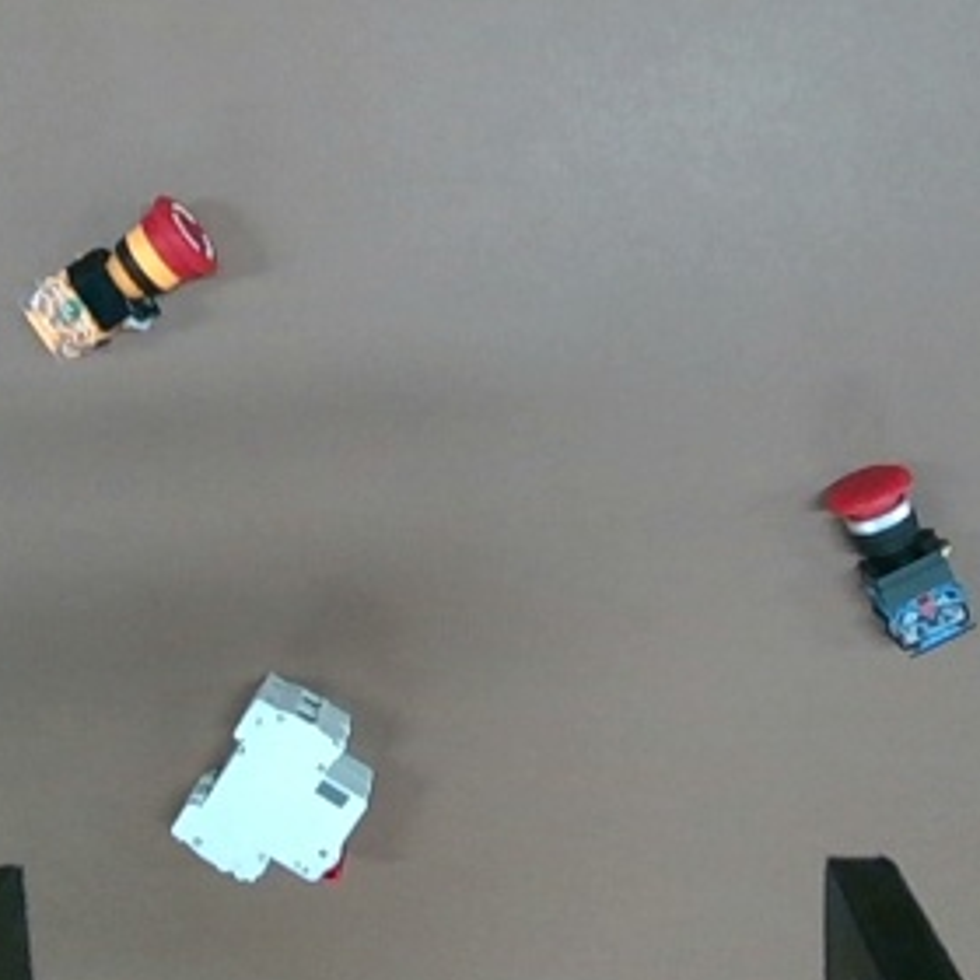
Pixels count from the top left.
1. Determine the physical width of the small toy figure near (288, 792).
Something like 6.0 cm.
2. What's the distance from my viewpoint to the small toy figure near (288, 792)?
Roughly 58.1 cm.
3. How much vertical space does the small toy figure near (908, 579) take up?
I'd say 3.1 cm.
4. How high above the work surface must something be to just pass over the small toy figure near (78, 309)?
Its top is 2.9 cm up.
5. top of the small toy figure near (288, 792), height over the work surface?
It reaches 3.7 cm.
